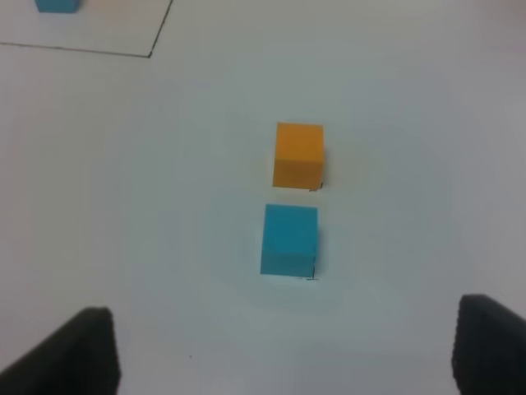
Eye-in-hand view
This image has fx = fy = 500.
Along the approach axis only, how far from the fingertips to the orange block at x=298, y=160?
Answer: about 288 millimetres
Along the approach axis only, how far from the fingertips to the blue cube at x=289, y=250?
Answer: about 221 millimetres
So is the blue cube at x=289, y=250 left of the fingers, or right of them?
Answer: right
